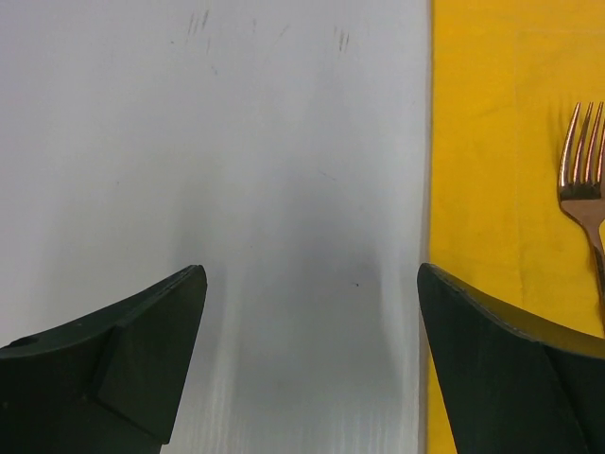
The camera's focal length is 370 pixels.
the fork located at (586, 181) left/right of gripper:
Right
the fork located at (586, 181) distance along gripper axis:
5.8 cm
